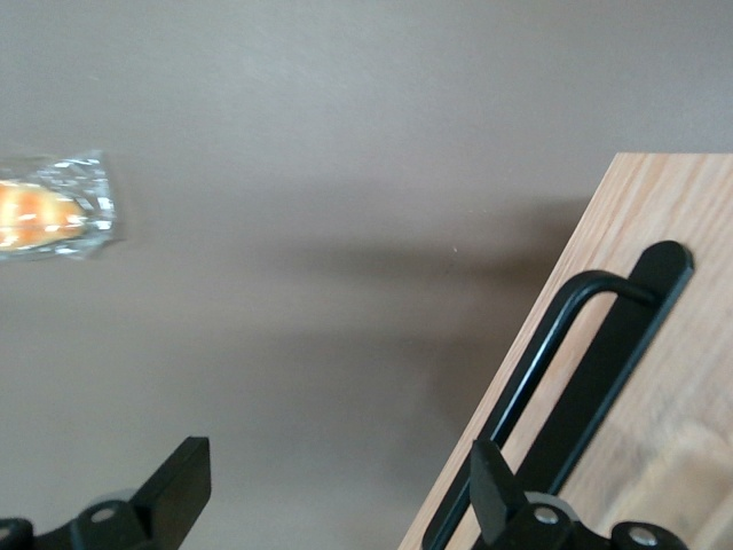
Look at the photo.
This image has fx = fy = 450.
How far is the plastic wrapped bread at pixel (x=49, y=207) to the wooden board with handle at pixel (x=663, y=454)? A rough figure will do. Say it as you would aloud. forty-seven centimetres
